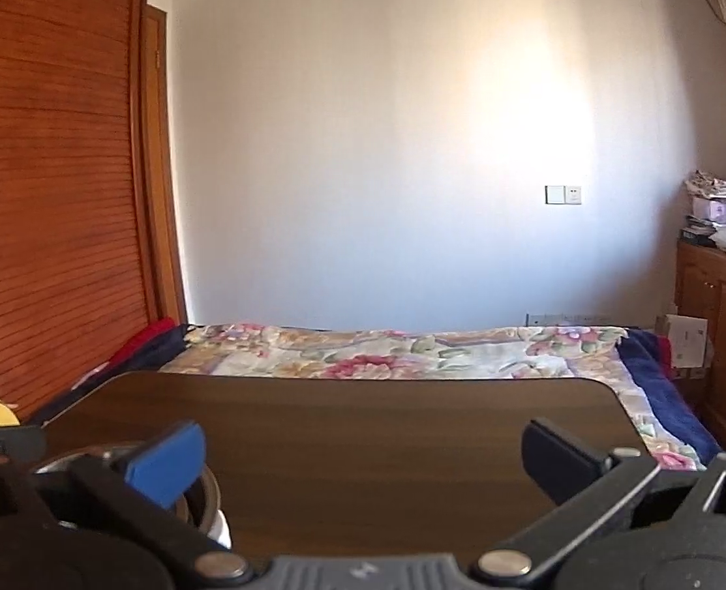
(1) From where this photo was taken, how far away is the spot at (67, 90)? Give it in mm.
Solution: 1030
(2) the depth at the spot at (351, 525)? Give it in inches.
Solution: 13.2
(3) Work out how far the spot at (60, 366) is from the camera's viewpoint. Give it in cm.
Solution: 105.2
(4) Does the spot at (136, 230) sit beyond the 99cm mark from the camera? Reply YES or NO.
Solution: YES
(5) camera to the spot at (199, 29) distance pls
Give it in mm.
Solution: 2191
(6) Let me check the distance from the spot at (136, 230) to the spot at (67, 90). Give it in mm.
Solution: 500
